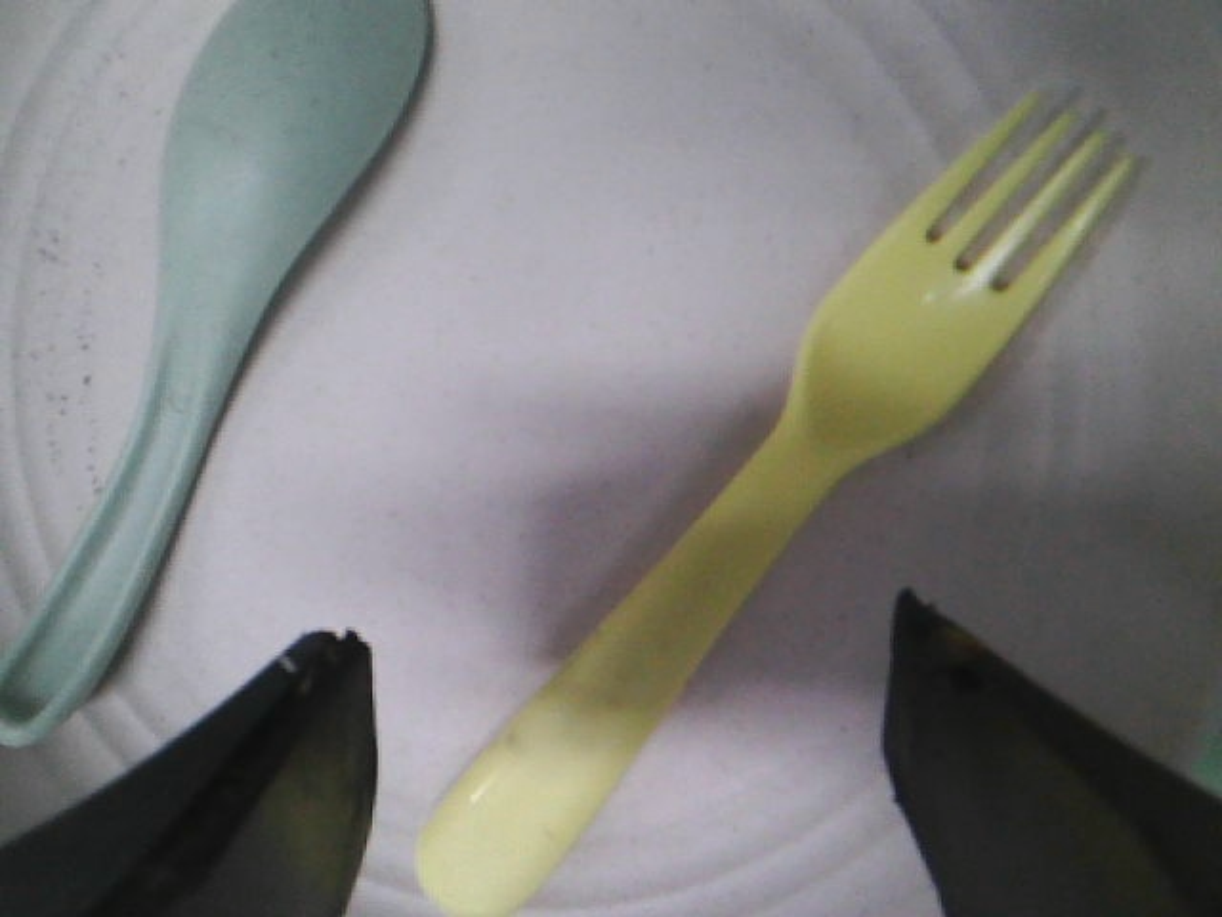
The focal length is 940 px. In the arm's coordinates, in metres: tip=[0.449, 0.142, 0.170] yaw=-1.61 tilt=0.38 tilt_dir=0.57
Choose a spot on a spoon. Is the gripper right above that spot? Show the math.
Spoon: at (298, 86)
Going straight down, the gripper lands at: (672, 627)
Error right in the image ≈ -0.052 m
Error up in the image ≈ 0.084 m
Image right, in the arm's axes = (cos(yaw), sin(yaw)) = (cos(-1.61), sin(-1.61)) = (-0.039, -0.999)
Image up, in the arm's axes = (-sin(yaw), cos(yaw)) = (0.999, -0.039)
Move = error right · image right + error up · image up = -0.052 · (-0.039, -0.999) + 0.084 · (0.999, -0.039) = (0.086, 0.049) m
Goal = tip + move = (0.449, 0.142) + (0.086, 0.049) = (0.535, 0.191) m
Length of the move = √(0.086² + 0.049²) = 0.099 m
Lined up (within 0.02 m)? 0.099 ≥ 0.02, so no
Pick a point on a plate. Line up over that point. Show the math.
Plate: at (527, 354)
Going straight down, the gripper lands at: (672, 627)
Error right in the image ≈ -0.024 m
Error up in the image ≈ 0.043 m
Image right, in the arm's axes = (cos(yaw), sin(yaw)) = (cos(-1.61), sin(-1.61)) = (-0.039, -0.999)
Image up, in the arm's axes = (-sin(yaw), cos(yaw)) = (0.999, -0.039)
Move = error right · image right + error up · image up = -0.024 · (-0.039, -0.999) + 0.043 · (0.999, -0.039) = (0.044, 0.022) m
Goal = tip + move = (0.449, 0.142) + (0.044, 0.022) = (0.493, 0.164) m
Length of the move = √(0.044² + 0.022²) = 0.049 m
Lined up to begin with (within 0.02 m)? 0.049 ≥ 0.02, so no
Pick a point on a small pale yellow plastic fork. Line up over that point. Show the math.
Small pale yellow plastic fork: at (919, 316)
Going straight down, the gripper lands at: (672, 627)
Error right in the image ≈ 0.038 m
Error up in the image ≈ 0.048 m
Image right, in the arm's axes = (cos(yaw), sin(yaw)) = (cos(-1.61), sin(-1.61)) = (-0.039, -0.999)
Image up, in the arm's axes = (-sin(yaw), cos(yaw)) = (0.999, -0.039)
Move = error right · image right + error up · image up = 0.038 · (-0.039, -0.999) + 0.048 · (0.999, -0.039) = (0.046, -0.040) m
Goal = tip + move = (0.449, 0.142) + (0.046, -0.040) = (0.495, 0.102) m
Length of the move = √(0.046² + (-0.040)²) = 0.061 m
Lined up to begin with (within 0.02 m)? 0.061 ≥ 0.02, so no
